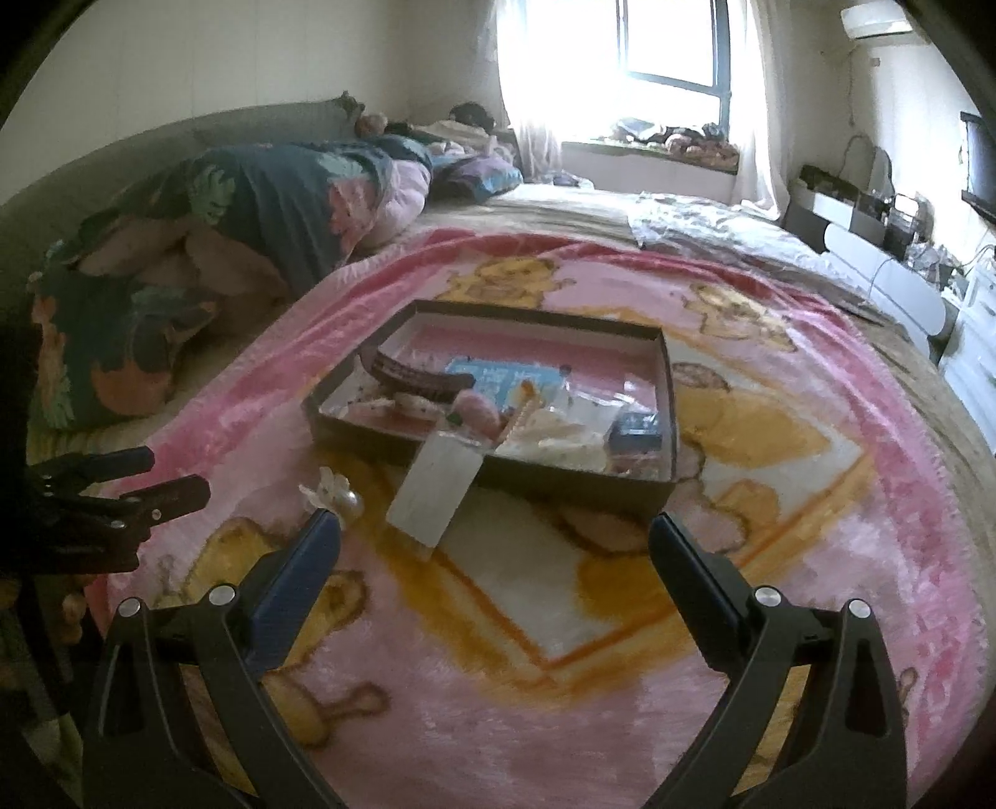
By the rule that equal-sized things look smaller with distance, which of two equal-sized objects at these positions would seem largest, the blue card seen at (504,376) or the white card seen at (435,494)?
The white card.
If I drag the blue card seen at (504,376) straight away from the white pearl hair clip, which way does it move in the image, right or left?
Right.
If I push the white pearl hair clip from its left side, will it move away from the centre or toward the centre of the photo?
Toward the centre.
Is a small rightward camera yaw a good way to centre the shallow dark box seen at (670,398)?
Yes.
The shallow dark box seen at (670,398) sits toward which compass direction, east or west, if this photo was taken with the camera level and looking south?
West.
